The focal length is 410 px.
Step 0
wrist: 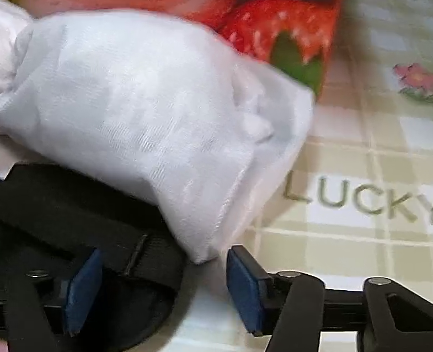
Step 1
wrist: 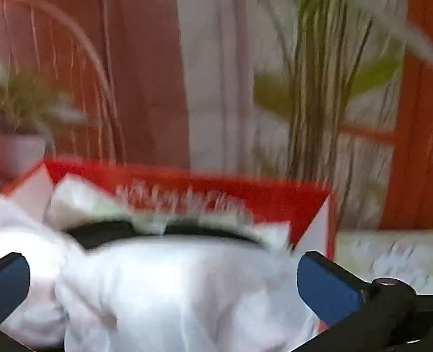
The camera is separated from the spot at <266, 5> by 20.0 in.
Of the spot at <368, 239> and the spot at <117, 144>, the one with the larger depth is the spot at <117, 144>.
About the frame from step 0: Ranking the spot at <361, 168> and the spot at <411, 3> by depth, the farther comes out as the spot at <411, 3>.
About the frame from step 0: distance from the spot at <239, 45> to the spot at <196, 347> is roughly 7.4 in
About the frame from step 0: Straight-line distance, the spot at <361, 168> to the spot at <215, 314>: 5.2 in.
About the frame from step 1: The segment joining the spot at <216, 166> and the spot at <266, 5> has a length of 10.4 in.
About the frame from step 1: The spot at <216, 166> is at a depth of 25.8 in.
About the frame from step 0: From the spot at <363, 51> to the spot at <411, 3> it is 7.2 in.
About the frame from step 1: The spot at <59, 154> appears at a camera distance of 29.0 in.
